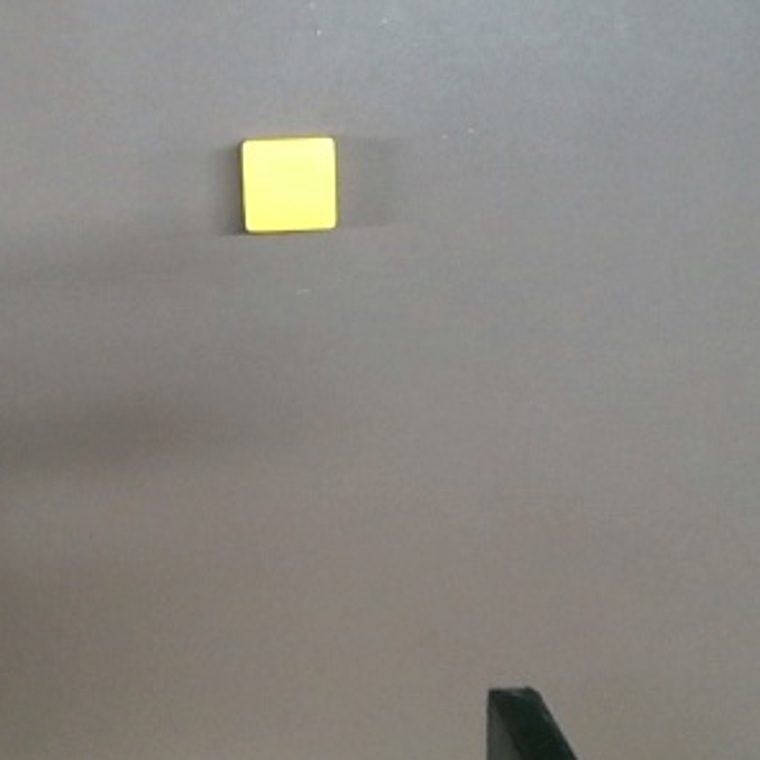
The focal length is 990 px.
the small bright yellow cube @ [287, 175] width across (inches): 2.0
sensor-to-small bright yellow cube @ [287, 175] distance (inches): 21.8
